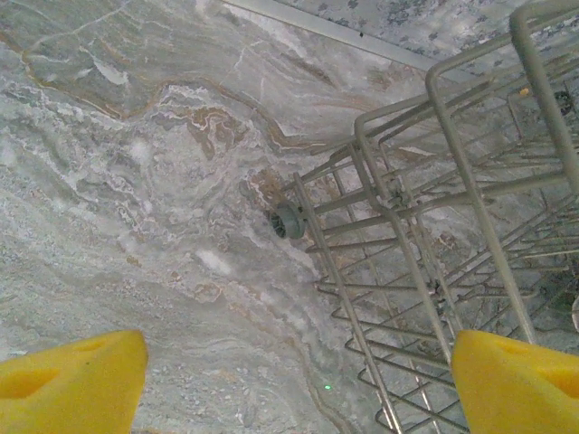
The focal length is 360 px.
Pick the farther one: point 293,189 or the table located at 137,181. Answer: Point 293,189 is further.
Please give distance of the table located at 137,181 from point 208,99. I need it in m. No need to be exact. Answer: About 0.10 metres.
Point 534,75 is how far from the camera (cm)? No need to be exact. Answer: It's 11 centimetres away.
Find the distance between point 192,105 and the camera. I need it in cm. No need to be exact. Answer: I'd say 32 centimetres.
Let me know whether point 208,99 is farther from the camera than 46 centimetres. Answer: nope
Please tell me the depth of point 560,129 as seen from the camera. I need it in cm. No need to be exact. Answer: It's about 11 centimetres away.
